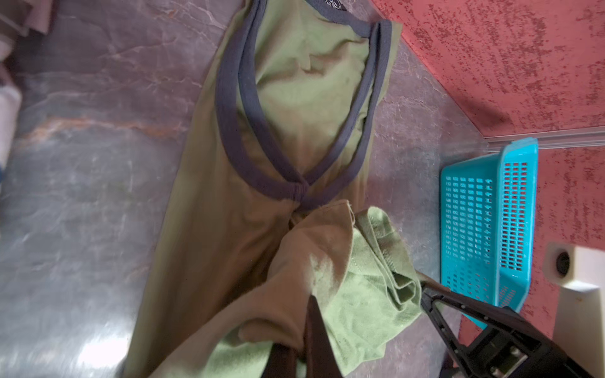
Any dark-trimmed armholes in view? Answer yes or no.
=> Yes
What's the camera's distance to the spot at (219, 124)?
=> 195 mm
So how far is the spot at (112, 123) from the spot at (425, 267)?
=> 528 mm
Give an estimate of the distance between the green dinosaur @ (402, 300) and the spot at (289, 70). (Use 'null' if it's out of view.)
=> null
